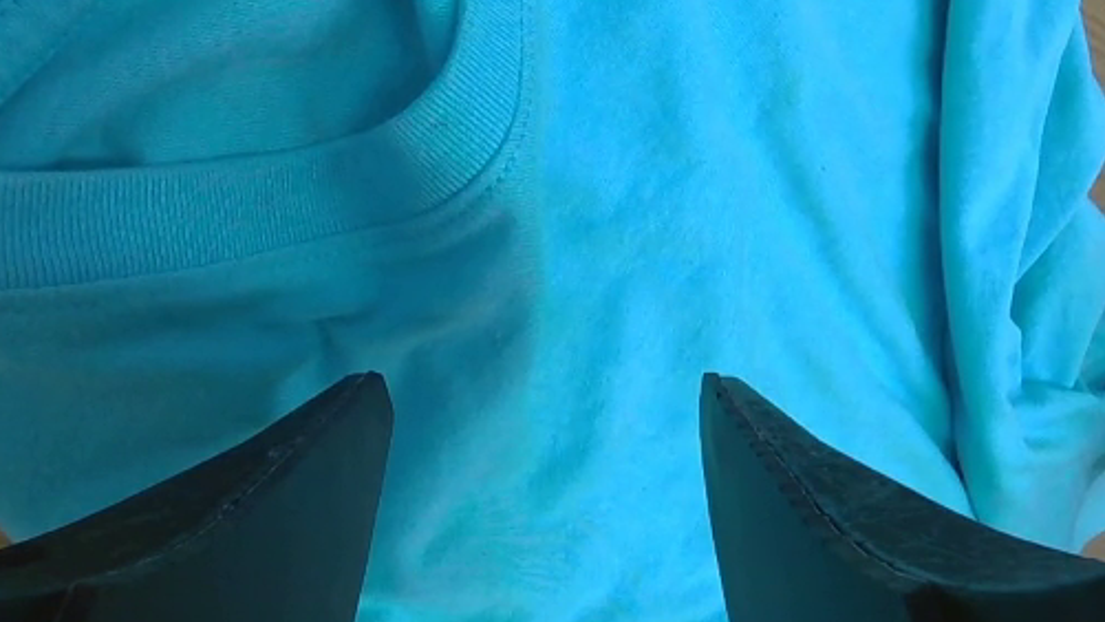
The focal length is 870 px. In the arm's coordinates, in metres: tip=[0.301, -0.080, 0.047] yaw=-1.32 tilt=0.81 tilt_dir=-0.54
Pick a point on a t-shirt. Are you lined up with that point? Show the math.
T-shirt: at (270, 197)
Where the gripper would land if it went straight down: (481, 351)
Gap right in the image ≈ -0.033 m
Gap up in the image ≈ 0.033 m
Image right, in the arm's axes = (cos(yaw), sin(yaw)) = (cos(-1.32), sin(-1.32)) = (0.248, -0.969)
Image up, in the arm's axes = (-sin(yaw), cos(yaw)) = (0.969, 0.248)
Move = gap right · image right + gap up · image up = -0.033 · (0.248, -0.969) + 0.033 · (0.969, 0.248) = (0.024, 0.040) m
New position = tip + move = (0.301, -0.080) + (0.024, 0.040) = (0.325, -0.040) m
Distance to move = √(0.024² + 0.040²) = 0.047 m
Lined up (within 0.02 m)? 0.047 ≥ 0.02, so no
